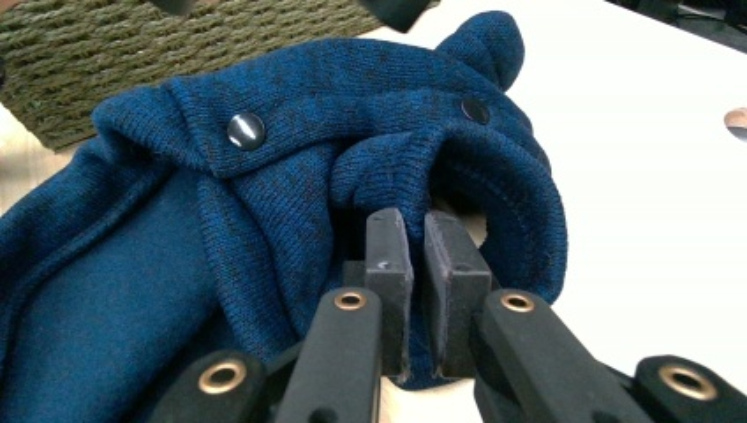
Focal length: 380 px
If you pull the dark button at column 247, row 134 toward the centre of the photo, on which side of it are you, left or right?
=> right
To get the blue cloth at column 185, row 233 more centred, should the arm rotate the camera a bit left?
=> yes
